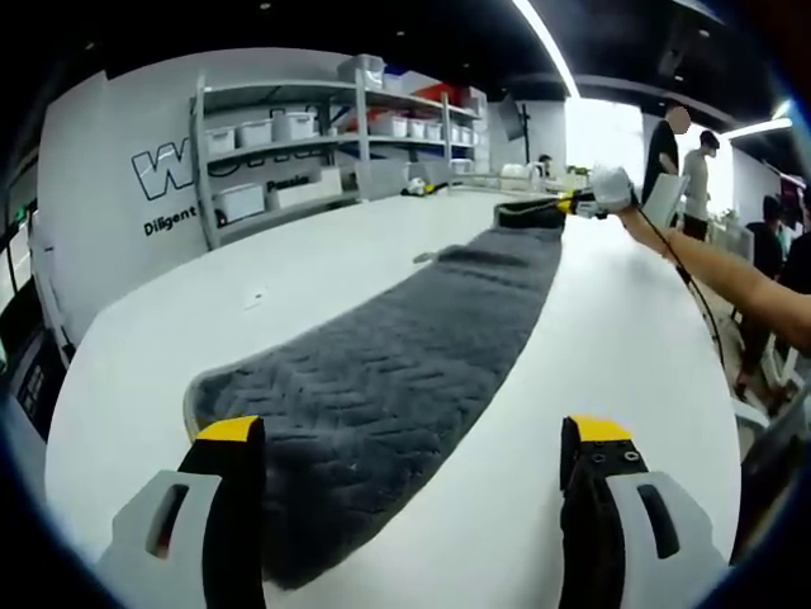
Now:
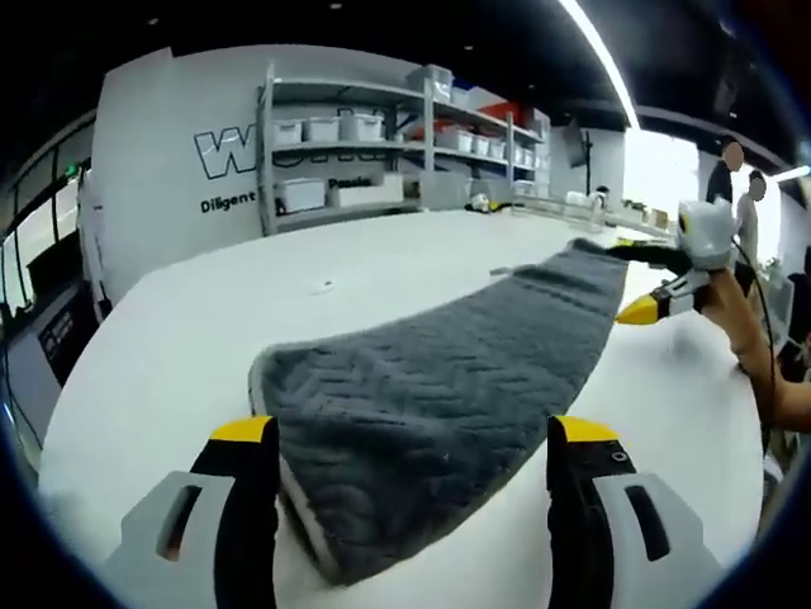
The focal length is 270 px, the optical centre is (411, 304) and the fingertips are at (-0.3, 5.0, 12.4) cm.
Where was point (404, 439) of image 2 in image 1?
[311, 453]
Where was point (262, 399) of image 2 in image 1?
[197, 426]
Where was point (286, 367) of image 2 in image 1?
[213, 394]
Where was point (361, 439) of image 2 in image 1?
[278, 456]
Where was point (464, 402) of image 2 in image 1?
[375, 407]
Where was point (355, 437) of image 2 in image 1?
[273, 454]
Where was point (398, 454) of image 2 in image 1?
[307, 469]
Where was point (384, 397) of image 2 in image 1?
[299, 411]
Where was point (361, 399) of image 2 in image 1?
[279, 415]
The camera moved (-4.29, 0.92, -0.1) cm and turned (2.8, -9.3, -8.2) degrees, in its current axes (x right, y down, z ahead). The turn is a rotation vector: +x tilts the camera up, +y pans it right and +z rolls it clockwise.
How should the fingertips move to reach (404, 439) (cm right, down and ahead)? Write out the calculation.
Same point in image 1: (311, 453)
Lens distortion: too large to triangulate
Estimated depth: about 13.8 cm
Right of the camera: about -0.4 cm
Down from the camera: about 7.6 cm
From the fingertips = (right, down, depth) - fingertips = (-0.4, 7.6, 13.8) - (-0.3, 5.0, 12.4) = (-0.1, 2.6, 1.4) cm
Between the fingers? no
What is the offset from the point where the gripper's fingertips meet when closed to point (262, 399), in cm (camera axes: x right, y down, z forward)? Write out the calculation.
Same point in image 1: (197, 426)
Lens distortion: too large to triangulate
Estimated depth: about 15.6 cm
Right of the camera: about -10.1 cm
Down from the camera: about 6.5 cm
From the fingertips = (right, down, depth) - fingertips = (-10.1, 6.5, 15.6) - (-0.3, 5.0, 12.4) = (-9.8, 1.5, 3.2) cm
Between the fingers? no
